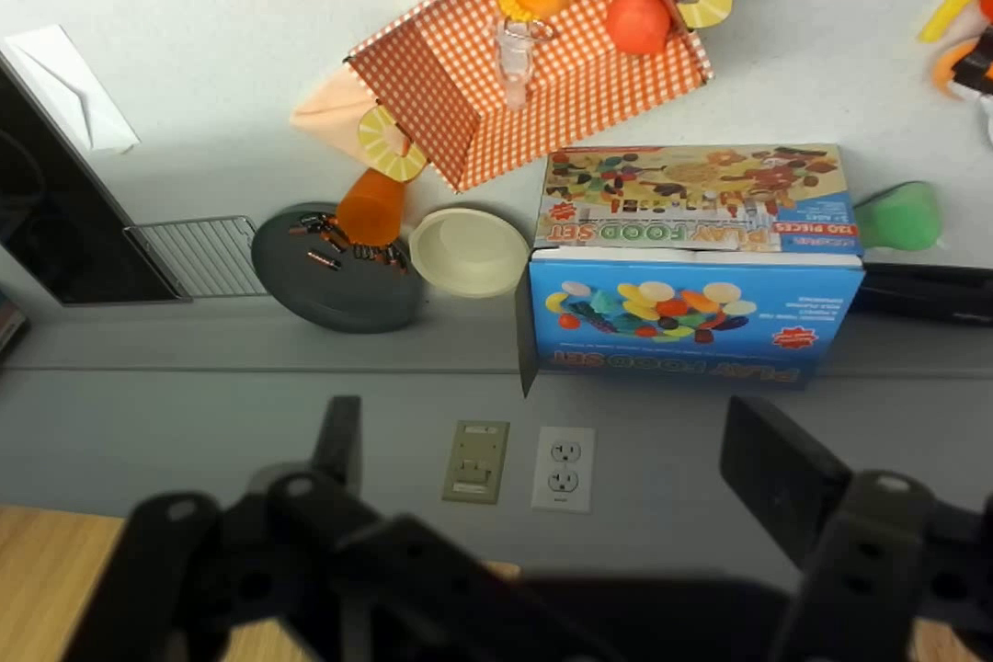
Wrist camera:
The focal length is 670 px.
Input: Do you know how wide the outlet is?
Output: ~0.068 metres
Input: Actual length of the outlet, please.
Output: ~0.107 metres
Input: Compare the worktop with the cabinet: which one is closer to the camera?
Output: the cabinet
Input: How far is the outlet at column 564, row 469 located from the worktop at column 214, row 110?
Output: ~0.624 metres
